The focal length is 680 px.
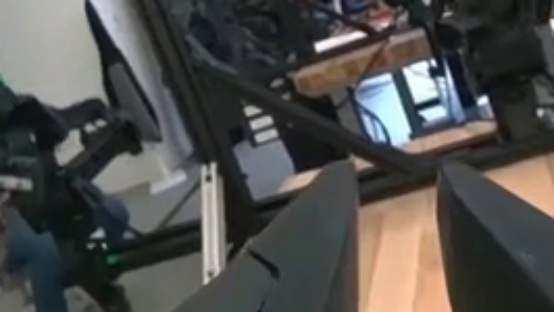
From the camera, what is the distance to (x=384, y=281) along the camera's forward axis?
2.077 ft

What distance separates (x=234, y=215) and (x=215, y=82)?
168 mm

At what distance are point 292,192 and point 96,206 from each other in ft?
0.863

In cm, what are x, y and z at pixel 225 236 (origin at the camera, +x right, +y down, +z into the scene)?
(-6.0, 9.7, 86.6)

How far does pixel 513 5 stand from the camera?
0.558 meters

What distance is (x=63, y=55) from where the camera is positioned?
434.0 centimetres

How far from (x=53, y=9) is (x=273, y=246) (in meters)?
4.496

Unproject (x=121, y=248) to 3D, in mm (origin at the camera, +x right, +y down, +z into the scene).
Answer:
(-205, 122, 960)

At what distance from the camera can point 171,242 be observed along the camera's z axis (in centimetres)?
92.4

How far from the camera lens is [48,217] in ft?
3.048

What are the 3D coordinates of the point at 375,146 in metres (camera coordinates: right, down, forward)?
(0.117, -0.012, 0.797)

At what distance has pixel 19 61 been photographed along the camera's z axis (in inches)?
173.56

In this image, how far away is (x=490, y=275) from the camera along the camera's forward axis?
84 mm

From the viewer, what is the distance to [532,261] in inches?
2.86

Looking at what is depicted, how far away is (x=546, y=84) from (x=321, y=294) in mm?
774

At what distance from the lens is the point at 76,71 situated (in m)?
4.354
